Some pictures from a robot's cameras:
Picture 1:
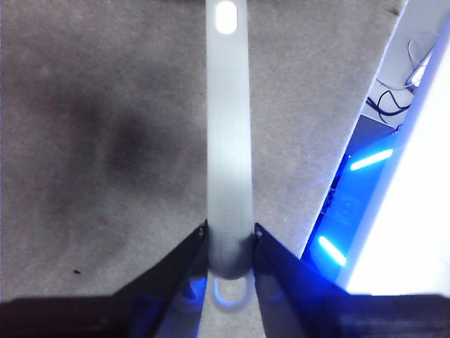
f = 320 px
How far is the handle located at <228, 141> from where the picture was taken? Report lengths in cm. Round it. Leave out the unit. 11
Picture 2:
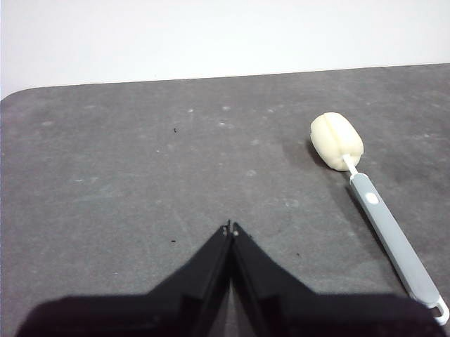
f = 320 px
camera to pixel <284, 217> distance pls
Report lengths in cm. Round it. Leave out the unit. 32
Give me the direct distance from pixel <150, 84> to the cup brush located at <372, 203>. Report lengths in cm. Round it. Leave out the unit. 54
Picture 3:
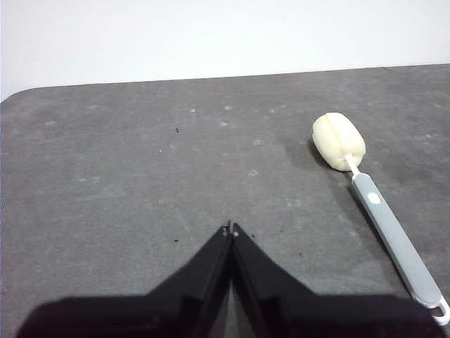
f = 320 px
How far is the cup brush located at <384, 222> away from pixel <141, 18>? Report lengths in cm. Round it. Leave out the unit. 58
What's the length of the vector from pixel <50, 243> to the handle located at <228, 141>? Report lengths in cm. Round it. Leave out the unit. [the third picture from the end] 20
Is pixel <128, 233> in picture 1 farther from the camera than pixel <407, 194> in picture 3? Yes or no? No.
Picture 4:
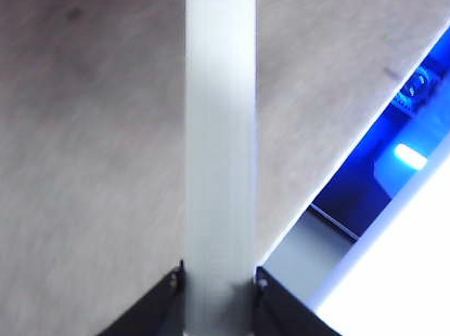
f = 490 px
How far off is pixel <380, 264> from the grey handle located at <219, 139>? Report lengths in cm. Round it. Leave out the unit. 18
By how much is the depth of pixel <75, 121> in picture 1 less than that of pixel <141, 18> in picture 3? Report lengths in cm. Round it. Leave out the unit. 38
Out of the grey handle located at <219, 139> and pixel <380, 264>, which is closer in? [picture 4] grey handle located at <219, 139>
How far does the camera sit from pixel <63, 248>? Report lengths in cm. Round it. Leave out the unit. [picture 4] 27
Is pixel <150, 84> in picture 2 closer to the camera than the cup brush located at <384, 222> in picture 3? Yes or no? No.
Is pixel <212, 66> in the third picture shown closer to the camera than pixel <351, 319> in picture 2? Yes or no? No.
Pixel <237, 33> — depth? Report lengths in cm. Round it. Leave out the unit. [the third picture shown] 67
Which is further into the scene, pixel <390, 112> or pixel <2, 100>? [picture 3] pixel <2, 100>
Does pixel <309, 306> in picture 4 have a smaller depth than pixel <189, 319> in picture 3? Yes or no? No.
